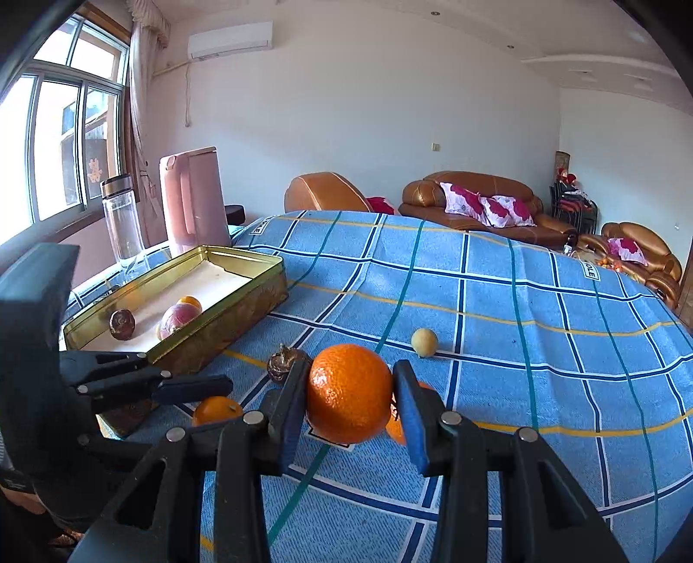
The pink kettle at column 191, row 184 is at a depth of 38 cm.
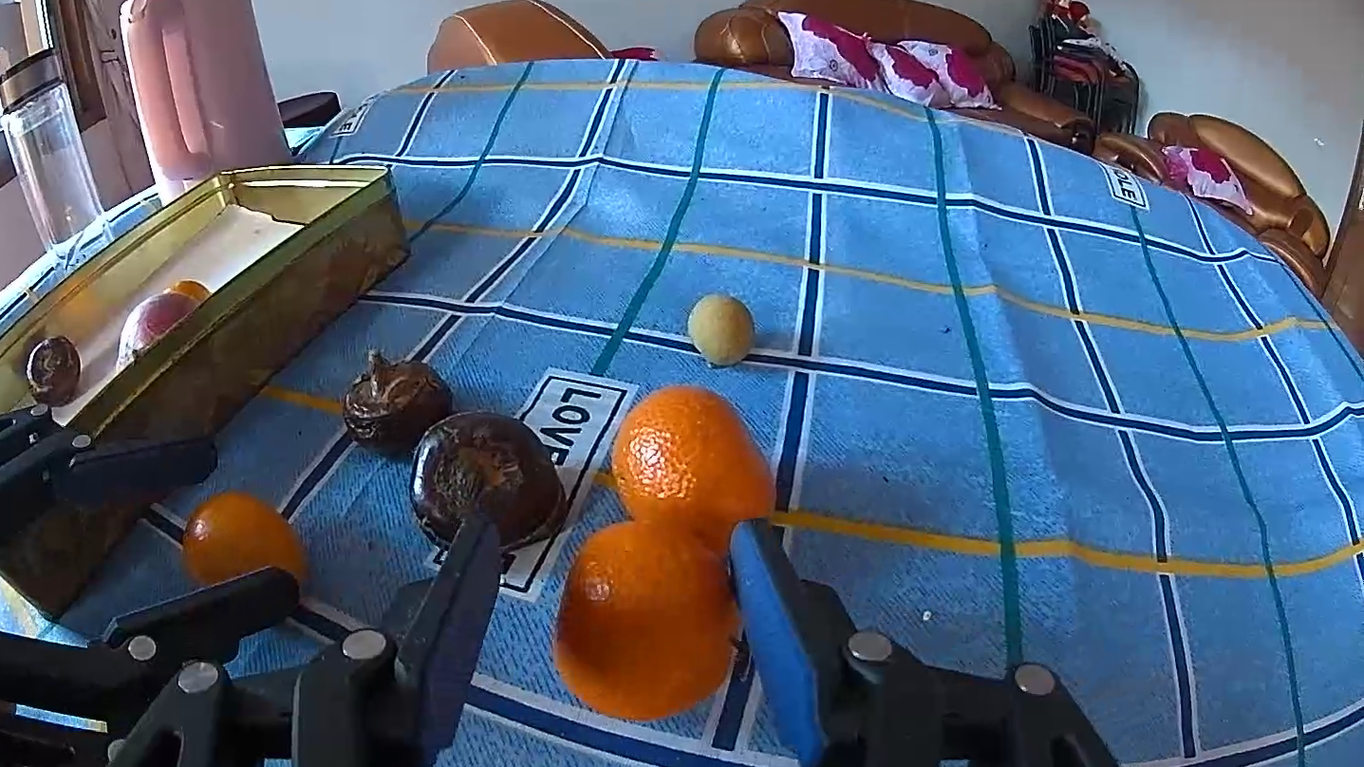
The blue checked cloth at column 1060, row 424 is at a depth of 18 cm.
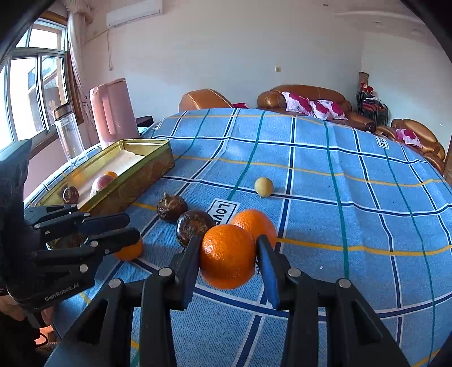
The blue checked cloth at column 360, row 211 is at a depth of 19 cm.
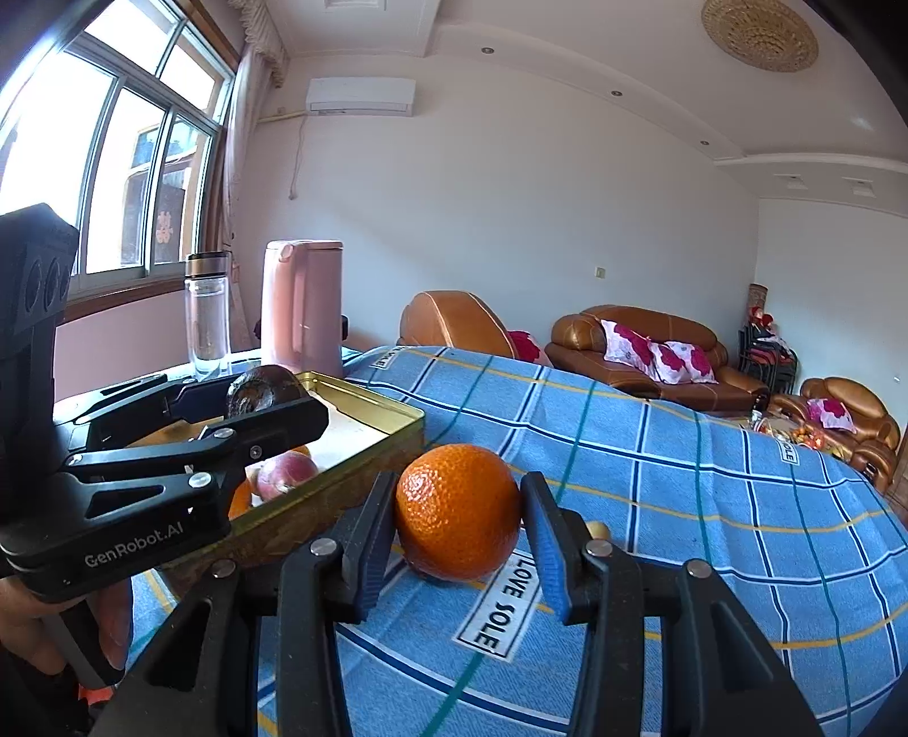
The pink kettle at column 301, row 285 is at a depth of 42 cm.
